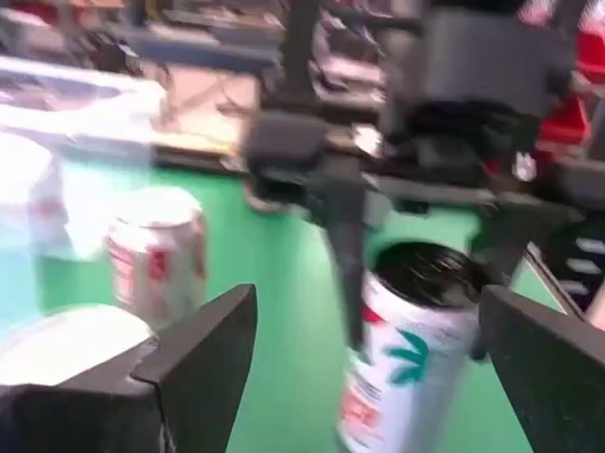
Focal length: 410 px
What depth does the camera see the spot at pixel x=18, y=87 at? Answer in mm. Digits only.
378
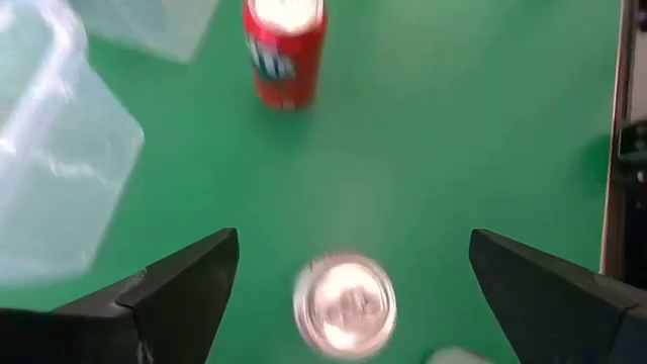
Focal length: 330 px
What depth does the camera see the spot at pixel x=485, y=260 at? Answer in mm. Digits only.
98
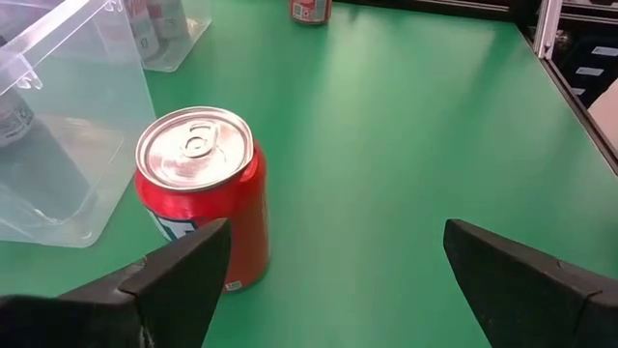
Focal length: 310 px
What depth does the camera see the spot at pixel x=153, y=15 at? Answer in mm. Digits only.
341
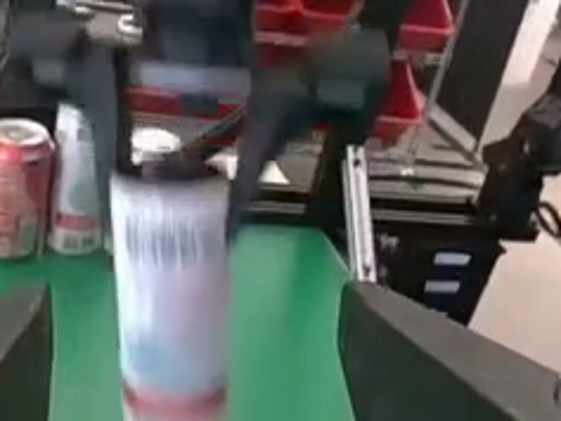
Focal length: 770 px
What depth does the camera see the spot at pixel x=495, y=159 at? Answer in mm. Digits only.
976
